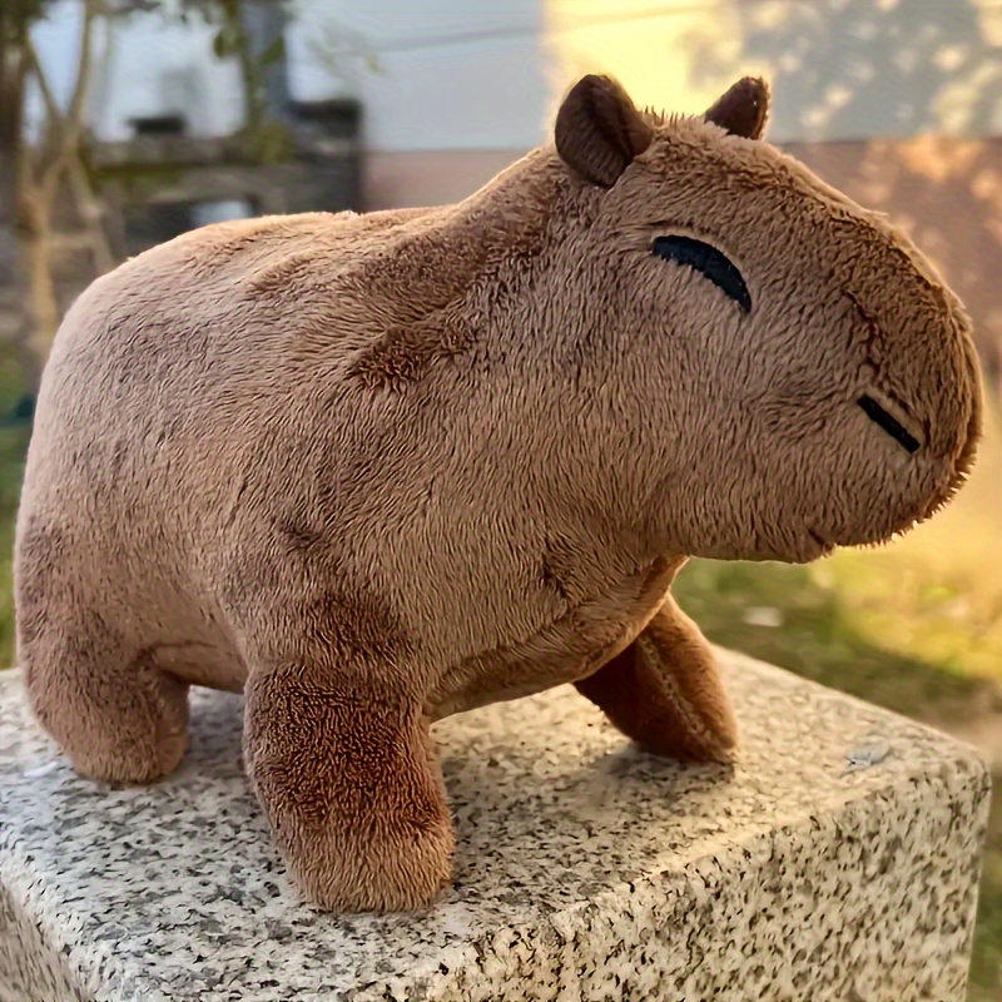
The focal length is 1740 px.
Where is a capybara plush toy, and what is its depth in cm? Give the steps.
Position in the image: (466, 467)
Endpoints: (23, 655), (932, 272)
Size in the image = √((932 − 23)² + (655 − 272)²) = 986 px
Physical size ≈ 27.0 cm
Distance = focal length × physical size / size in the image = 1740 × 27.0 / 986 = 47.6 cm
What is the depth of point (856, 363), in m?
0.44
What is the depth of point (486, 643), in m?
0.48
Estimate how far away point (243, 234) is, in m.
0.54
